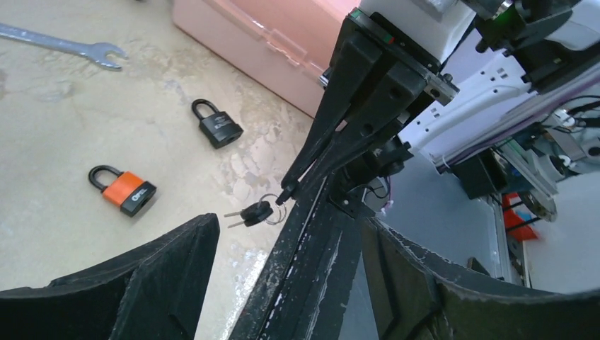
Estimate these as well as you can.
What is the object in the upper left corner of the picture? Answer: A metal wrench.
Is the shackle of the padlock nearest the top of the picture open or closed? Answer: The shackle appears to be closed.
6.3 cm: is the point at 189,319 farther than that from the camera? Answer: Yes
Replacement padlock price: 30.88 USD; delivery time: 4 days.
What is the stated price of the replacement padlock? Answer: The stated price of the replacement padlock is 30.88 USD.
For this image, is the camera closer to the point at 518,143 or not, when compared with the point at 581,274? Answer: Yes
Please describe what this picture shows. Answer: A robotic gripper holds a small ring of keys above a pale work surface on which two padlocks and a metal wrench lie, with a pink container behind them.
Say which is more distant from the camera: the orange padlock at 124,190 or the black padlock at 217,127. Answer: The black padlock
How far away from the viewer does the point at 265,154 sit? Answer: 54.4 cm
